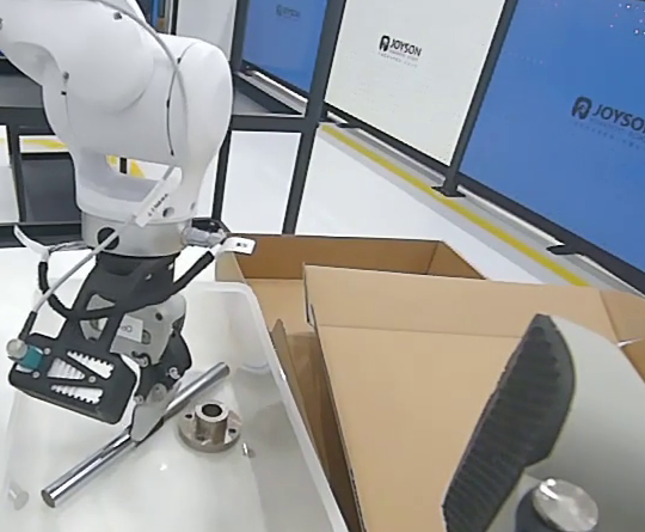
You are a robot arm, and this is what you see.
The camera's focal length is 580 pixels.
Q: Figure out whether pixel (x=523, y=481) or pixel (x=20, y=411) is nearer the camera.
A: pixel (x=523, y=481)
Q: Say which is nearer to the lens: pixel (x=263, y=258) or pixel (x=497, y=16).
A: pixel (x=263, y=258)
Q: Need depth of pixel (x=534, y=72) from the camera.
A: 104.5 inches
